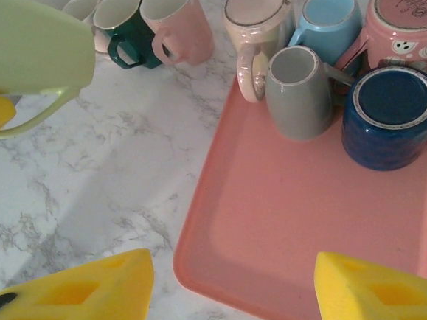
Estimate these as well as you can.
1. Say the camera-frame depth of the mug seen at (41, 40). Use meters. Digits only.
0.233
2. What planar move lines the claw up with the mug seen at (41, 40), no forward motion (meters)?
left 0.158, then up 0.058
